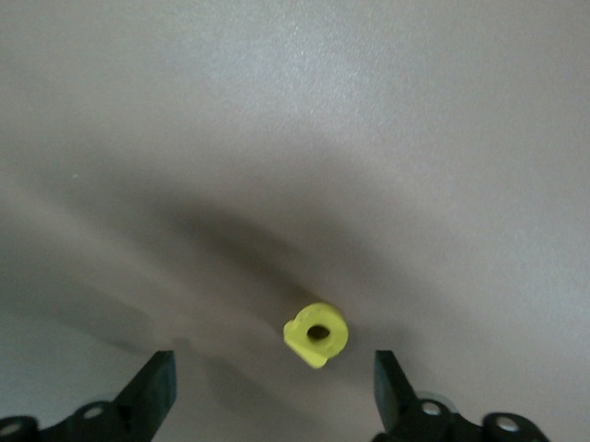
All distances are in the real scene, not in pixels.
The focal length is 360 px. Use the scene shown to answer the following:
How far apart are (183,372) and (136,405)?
0.163 ft

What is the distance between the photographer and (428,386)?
0.17 metres

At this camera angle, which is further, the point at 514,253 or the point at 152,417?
the point at 514,253

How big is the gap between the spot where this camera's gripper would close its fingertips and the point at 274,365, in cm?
0.3

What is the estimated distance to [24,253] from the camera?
0.15 metres

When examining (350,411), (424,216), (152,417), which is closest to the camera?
(152,417)

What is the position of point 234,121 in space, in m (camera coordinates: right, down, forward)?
(-0.025, -0.041, 0.139)

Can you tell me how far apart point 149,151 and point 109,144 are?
0.052 feet

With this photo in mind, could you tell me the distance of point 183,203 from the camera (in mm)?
146

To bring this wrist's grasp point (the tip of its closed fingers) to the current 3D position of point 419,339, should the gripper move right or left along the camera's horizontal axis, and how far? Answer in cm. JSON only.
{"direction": "right", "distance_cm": 6.7}

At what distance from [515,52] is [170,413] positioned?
0.712 feet

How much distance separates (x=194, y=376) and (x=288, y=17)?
15.8cm

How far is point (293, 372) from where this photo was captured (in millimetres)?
167

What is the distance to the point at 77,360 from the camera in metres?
0.16

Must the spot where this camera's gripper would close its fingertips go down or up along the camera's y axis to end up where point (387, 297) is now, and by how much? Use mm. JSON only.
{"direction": "up", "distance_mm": 30}

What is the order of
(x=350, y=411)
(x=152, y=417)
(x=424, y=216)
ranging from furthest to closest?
(x=350, y=411) → (x=424, y=216) → (x=152, y=417)

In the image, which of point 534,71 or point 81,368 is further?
point 81,368

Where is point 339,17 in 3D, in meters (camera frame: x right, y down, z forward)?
(0.016, -0.077, 0.132)

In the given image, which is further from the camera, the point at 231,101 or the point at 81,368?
the point at 81,368

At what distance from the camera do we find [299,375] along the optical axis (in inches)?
6.59

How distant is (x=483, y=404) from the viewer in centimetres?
17.5

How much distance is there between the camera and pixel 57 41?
0.13 meters

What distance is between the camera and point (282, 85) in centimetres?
13.7

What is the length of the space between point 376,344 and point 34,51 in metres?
0.18

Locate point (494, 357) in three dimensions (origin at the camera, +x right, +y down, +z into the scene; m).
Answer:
(0.094, 0.063, 0.169)

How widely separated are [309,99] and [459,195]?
74mm

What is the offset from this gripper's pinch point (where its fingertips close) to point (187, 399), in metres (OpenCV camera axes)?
(-0.042, 0.020, 0.004)
